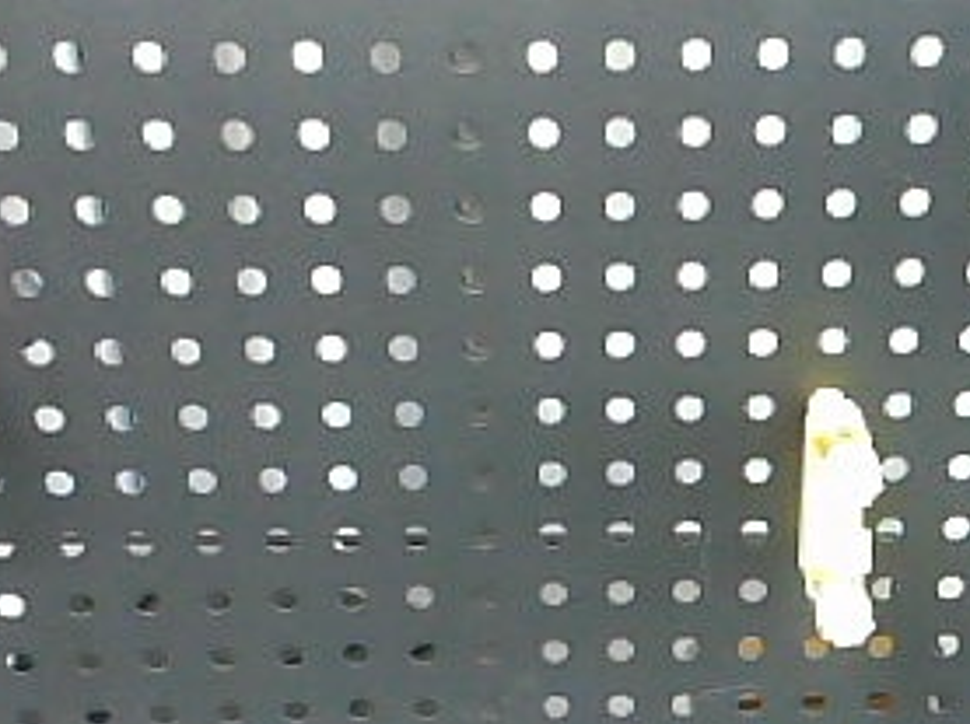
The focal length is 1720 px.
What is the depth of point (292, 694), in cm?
41.7
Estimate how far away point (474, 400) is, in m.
0.387
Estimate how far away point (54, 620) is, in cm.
40.6
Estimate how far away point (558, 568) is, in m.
0.407
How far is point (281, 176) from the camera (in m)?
0.361
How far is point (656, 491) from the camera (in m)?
0.399
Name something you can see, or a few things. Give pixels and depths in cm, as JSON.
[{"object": "black perforated pegboard panel", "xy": [330, 536], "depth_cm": 39.9}]
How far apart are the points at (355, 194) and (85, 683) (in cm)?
13.9
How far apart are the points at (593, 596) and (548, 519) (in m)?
0.023
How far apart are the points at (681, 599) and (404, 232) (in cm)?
10.9
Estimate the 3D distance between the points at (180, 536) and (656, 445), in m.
0.111
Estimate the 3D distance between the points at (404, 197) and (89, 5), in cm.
7.3
